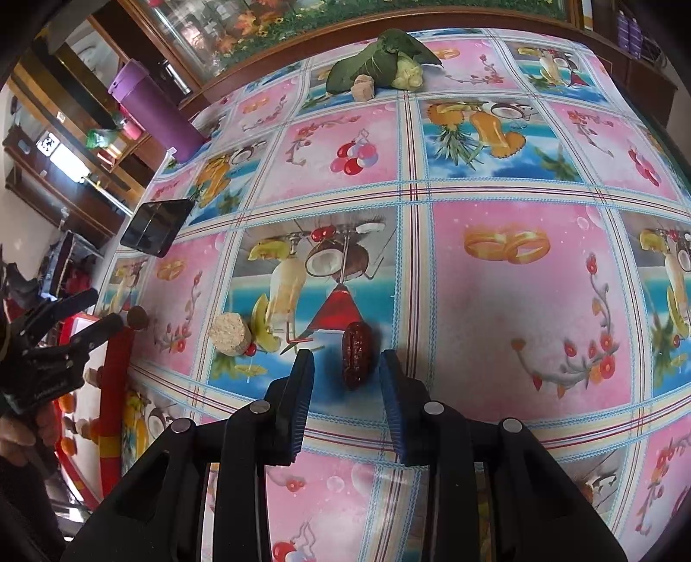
Looking through the camera, the pale corn-cob chunk located at column 229, row 334 is about 153 millimeters away.
Comparing how far the dark red date located at column 356, row 355 and pixel column 205, row 407 are from the camera, the nearer is the dark red date located at column 356, row 355.
The estimated depth of pixel column 359, row 242 from the camera is 163 millimeters.
Between pixel column 334, row 466 and pixel column 138, row 364, the one that lies farther from the camera is pixel column 138, row 364.
Of pixel column 320, row 396 and pixel column 269, row 99, the lower depth value goes to pixel column 320, row 396.
The depth of pixel column 362, row 465 is 111 millimeters.
Measured point to point, the dark red date located at column 356, row 355 and the pale corn-cob chunk located at column 229, row 334 are 81 millimeters apart.
The distance from pixel column 334, row 466 to pixel column 269, row 99 is 458 millimeters.
